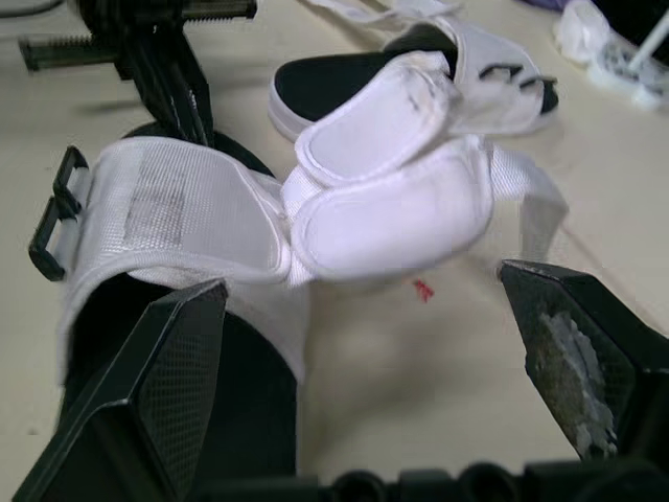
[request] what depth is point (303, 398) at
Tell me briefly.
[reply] 16.6 cm, roughly.
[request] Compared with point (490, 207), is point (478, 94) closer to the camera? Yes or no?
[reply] no
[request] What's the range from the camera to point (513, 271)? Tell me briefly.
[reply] The camera is 9.7 cm from point (513, 271).
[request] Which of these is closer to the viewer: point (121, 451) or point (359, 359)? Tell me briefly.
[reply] Going with point (121, 451).
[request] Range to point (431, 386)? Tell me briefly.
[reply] Point (431, 386) sits about 18.2 cm away.
